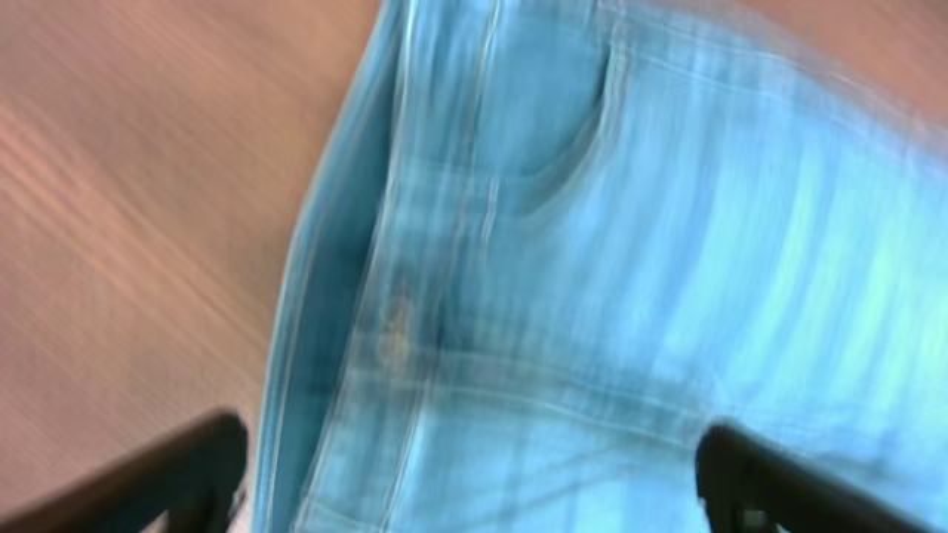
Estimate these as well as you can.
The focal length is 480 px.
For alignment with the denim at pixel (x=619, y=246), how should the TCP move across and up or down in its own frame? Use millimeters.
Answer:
It's 81mm right and 35mm down in the gripper's frame.
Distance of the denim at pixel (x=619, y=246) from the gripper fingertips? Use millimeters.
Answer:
About 196mm from the denim at pixel (x=619, y=246).
